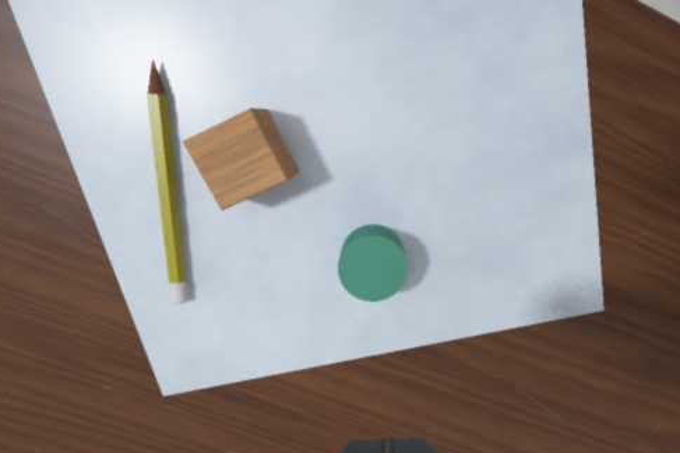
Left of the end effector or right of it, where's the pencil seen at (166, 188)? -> left
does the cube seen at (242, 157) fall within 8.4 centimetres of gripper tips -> no
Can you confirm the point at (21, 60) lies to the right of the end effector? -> no
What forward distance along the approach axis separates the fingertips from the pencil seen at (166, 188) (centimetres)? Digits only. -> 17.0
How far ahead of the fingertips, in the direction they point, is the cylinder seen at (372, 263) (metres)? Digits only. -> 0.154
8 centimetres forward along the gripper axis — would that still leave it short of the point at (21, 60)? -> yes
